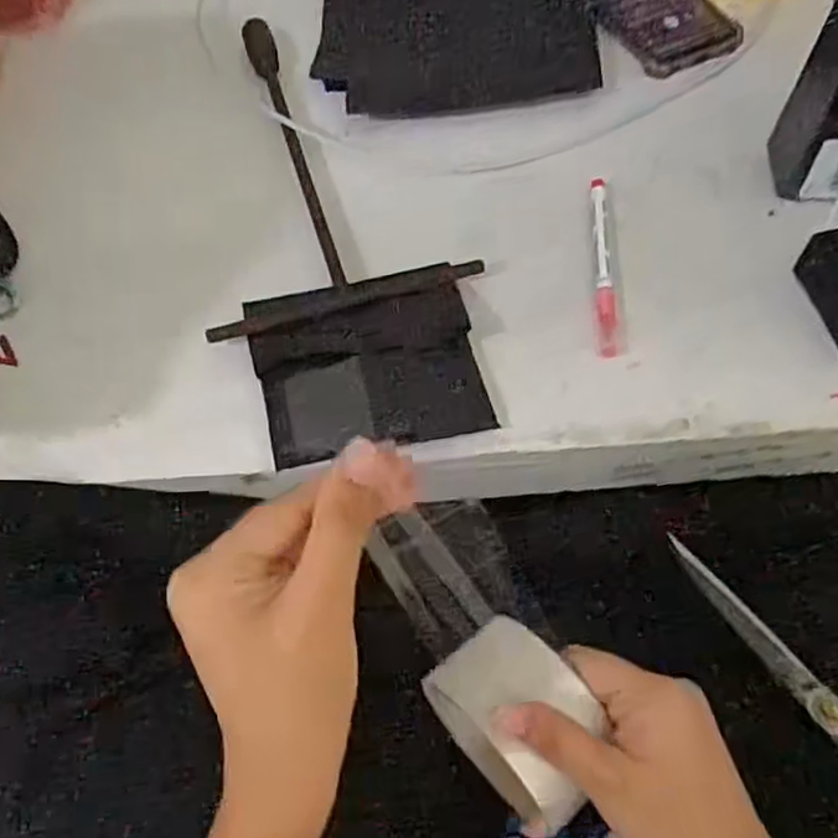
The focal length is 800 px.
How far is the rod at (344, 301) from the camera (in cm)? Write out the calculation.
Edges: (205, 336), (485, 262)
Real size across the view ≈ 18.5 cm
Apparent size = √((485 − 205)² + (336 − 262)²) = 290 px
Depth = focal length × real size ÷ apparent size = 800 × 18.5 ÷ 290 = 51.0 cm
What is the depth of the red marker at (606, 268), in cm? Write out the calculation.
Edges: (596, 178), (611, 357)
Real size across the view ≈ 11.6 cm
Apparent size = √((611 − 596)² + (357 − 178)²) = 180 px
Depth = focal length × real size ÷ apparent size = 800 × 11.6 ÷ 180 = 51.6 cm
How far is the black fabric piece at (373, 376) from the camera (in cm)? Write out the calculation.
Edges: (264, 405), (476, 357)
Real size across the view ≈ 13.3 cm
Apparent size = √((476 − 264)² + (405 − 357)²) = 217 px
Depth = focal length × real size ÷ apparent size = 800 × 13.3 ÷ 217 = 49.0 cm
